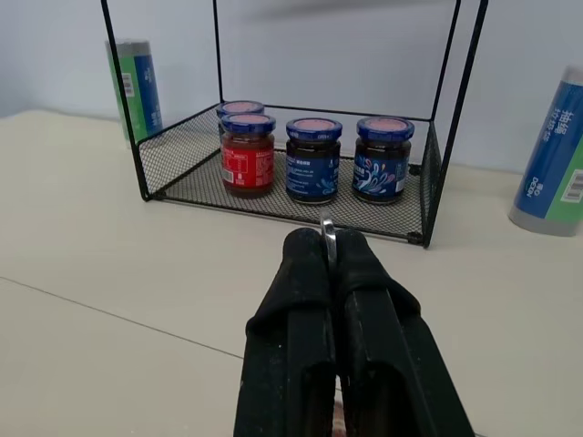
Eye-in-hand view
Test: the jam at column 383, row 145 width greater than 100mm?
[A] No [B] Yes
A
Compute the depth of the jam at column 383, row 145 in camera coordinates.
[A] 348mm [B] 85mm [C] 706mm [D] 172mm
A
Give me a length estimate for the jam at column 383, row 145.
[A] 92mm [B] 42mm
A
